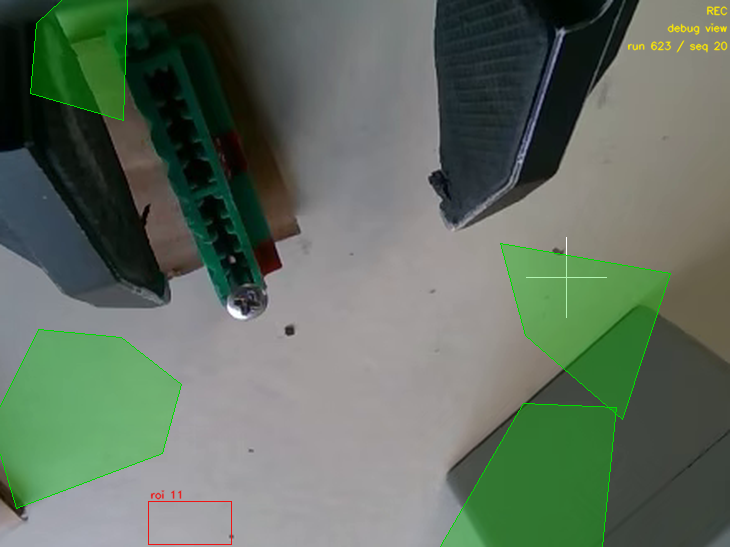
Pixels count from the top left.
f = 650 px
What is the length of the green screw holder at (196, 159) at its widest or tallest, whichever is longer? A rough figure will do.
54 mm.
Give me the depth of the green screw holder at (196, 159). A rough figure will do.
108 mm.
